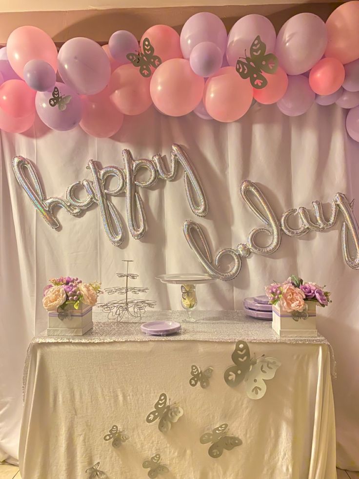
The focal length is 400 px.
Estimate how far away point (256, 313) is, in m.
2.04
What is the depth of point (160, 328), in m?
1.85
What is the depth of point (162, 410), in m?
1.78
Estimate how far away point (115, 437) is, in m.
1.79
